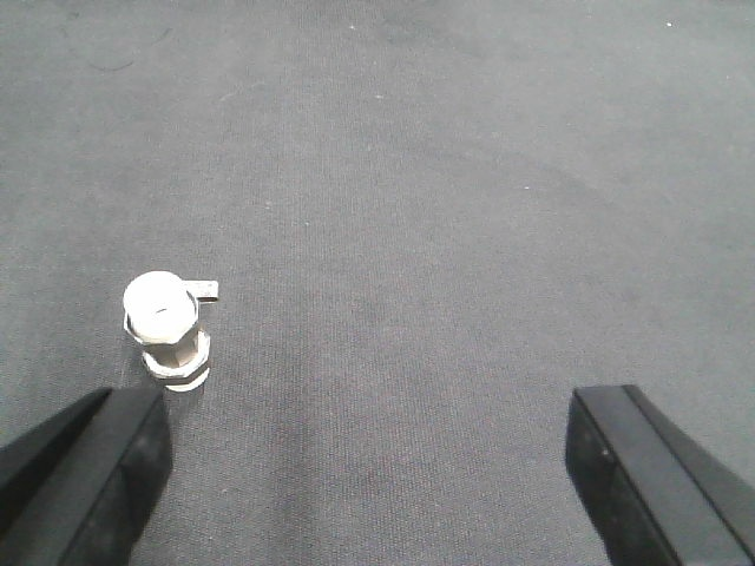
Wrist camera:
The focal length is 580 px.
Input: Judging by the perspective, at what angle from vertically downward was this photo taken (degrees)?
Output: 35°
